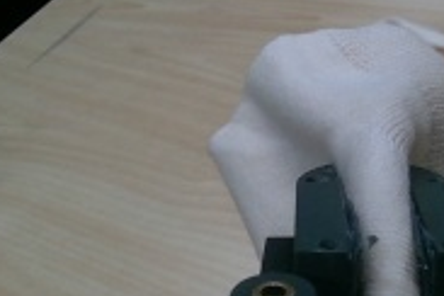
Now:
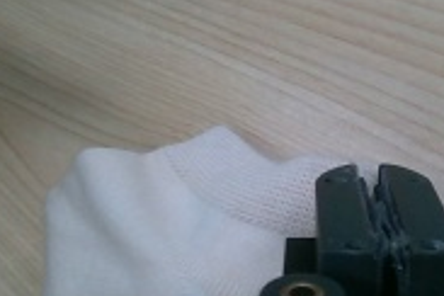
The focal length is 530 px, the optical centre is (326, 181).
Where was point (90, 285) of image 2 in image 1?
out of view
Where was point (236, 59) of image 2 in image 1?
out of view
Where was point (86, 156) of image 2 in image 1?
out of view
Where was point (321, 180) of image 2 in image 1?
on the gripper
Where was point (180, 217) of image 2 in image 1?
out of view
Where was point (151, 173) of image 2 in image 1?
out of view
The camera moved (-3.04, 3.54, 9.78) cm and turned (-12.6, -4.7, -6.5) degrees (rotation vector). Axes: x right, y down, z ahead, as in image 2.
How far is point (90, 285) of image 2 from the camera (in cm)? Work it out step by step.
Match in image 1: out of view, so can't triangulate
Estimated depth ≈ 11.2 cm
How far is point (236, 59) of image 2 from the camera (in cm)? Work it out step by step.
Match in image 1: out of view, so can't triangulate
Estimated depth ≈ 16.5 cm
